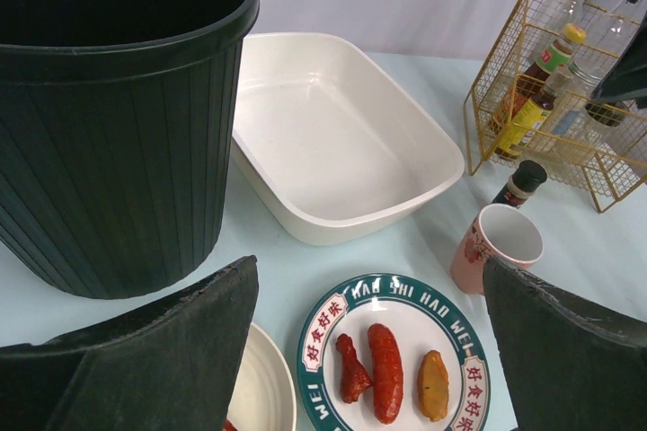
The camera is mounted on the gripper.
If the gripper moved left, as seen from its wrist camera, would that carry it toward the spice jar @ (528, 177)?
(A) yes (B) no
B
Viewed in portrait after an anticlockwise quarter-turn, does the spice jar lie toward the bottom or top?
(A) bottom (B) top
B
